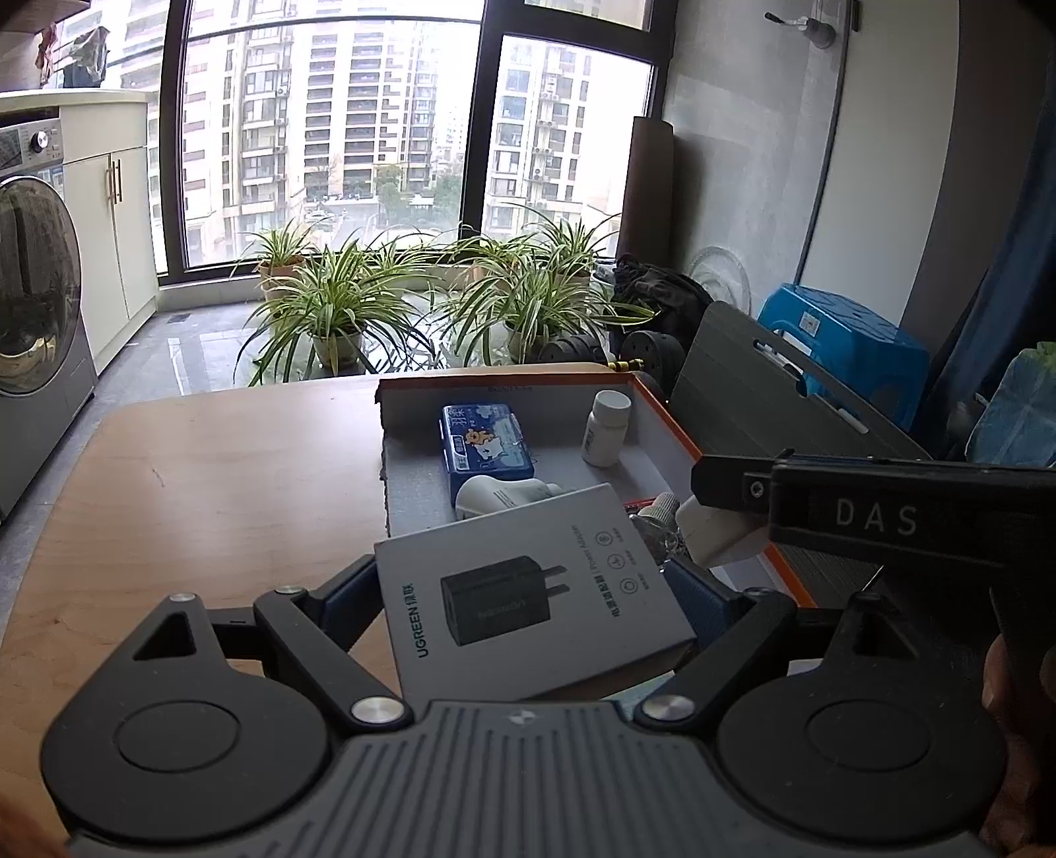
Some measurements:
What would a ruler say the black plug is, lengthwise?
2.7 centimeters

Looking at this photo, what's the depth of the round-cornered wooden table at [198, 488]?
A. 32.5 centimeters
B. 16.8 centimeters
A

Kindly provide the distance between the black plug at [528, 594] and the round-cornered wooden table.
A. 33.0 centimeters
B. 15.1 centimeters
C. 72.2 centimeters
A

